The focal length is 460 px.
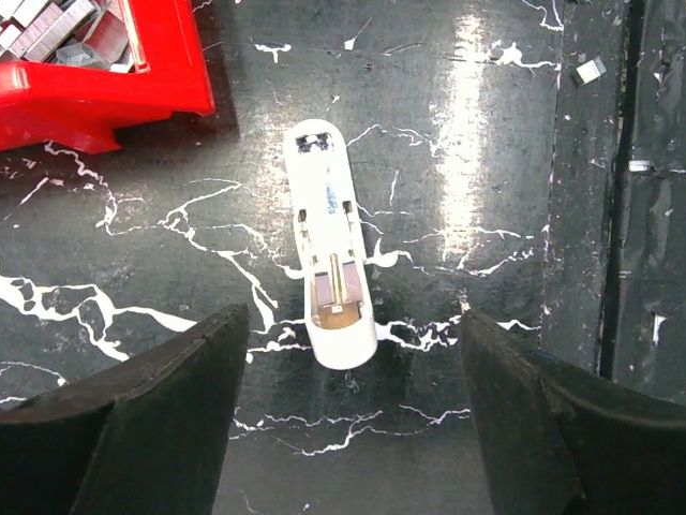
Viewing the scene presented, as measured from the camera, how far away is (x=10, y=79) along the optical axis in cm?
13.6

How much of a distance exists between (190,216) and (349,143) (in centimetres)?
8.0

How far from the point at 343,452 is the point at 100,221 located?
0.510 feet

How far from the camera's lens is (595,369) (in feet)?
0.71

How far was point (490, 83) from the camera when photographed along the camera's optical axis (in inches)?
8.24

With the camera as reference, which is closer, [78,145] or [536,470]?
[536,470]

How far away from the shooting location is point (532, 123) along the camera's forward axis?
8.23 inches

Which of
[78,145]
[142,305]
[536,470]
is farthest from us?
[142,305]

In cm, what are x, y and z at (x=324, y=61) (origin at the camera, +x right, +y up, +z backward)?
(-0.8, 8.9, -21.1)

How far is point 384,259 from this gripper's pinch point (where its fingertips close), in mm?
68

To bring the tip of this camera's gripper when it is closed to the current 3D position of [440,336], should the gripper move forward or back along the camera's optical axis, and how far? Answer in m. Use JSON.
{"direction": "forward", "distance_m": 0.064}

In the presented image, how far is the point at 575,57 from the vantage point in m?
0.21

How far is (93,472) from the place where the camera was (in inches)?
2.53

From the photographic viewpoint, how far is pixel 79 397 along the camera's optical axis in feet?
0.25

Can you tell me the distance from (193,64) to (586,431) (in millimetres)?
179

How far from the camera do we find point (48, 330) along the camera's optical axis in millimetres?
218

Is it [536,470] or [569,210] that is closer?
[536,470]

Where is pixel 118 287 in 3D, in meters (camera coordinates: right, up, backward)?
(-0.104, -0.014, -0.217)

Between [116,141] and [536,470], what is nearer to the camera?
[536,470]

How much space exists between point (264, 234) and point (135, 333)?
0.08 metres

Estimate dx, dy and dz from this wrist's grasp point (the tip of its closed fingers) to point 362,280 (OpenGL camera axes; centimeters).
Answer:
(0.5, 1.1, -1.9)

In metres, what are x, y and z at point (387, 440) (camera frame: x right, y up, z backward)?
(0.021, -0.086, -0.215)

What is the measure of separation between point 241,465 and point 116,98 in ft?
0.54

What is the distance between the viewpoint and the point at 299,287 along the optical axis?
0.706 ft

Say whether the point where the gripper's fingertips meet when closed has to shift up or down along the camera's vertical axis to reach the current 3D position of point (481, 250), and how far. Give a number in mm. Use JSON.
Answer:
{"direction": "up", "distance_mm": 22}

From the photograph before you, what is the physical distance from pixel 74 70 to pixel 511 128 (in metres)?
0.17

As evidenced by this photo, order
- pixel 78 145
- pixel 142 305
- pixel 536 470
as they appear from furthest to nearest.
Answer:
pixel 142 305 > pixel 78 145 > pixel 536 470
